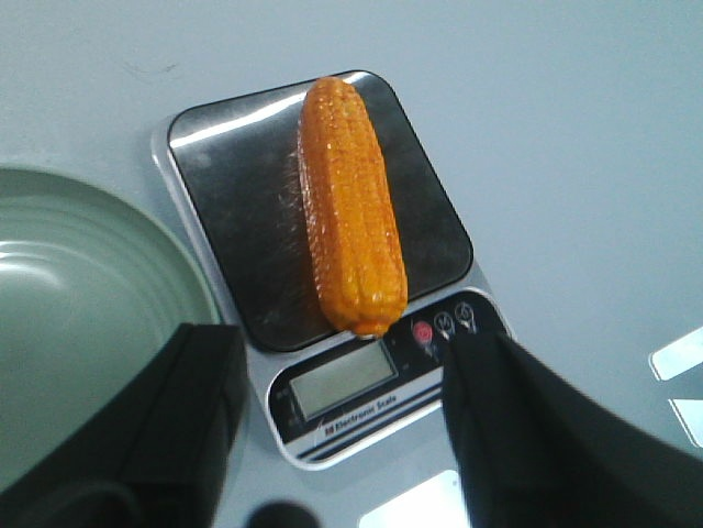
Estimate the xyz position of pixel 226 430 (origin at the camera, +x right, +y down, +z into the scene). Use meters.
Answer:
(-0.022, 0.034, 0.095)

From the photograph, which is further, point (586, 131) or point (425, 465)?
point (586, 131)

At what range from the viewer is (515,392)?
9.4 cm

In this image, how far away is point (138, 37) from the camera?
33.8cm

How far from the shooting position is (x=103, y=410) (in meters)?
0.086

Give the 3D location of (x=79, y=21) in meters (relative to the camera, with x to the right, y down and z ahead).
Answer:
(-0.166, -0.133, 0.331)

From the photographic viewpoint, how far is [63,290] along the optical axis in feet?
0.889

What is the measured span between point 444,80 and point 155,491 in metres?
0.367

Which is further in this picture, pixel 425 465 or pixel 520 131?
pixel 520 131

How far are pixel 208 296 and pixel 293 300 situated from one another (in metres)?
0.042

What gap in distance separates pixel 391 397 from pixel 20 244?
0.203m

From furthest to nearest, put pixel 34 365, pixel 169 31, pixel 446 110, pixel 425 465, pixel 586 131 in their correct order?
1. pixel 586 131
2. pixel 446 110
3. pixel 169 31
4. pixel 425 465
5. pixel 34 365

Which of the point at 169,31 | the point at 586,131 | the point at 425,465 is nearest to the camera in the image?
the point at 425,465

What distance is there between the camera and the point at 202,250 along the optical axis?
0.277 meters

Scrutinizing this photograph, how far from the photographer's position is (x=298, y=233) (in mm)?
282

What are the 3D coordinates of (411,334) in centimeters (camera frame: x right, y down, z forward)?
(3.2, 5.2, 29.4)

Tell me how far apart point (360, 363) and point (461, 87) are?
0.225 metres

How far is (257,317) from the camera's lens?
0.262m

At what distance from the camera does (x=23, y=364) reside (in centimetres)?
25.6

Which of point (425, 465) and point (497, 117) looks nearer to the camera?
point (425, 465)

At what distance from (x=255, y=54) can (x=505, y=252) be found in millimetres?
211

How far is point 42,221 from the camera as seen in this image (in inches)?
10.85

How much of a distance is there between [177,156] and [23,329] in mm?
111
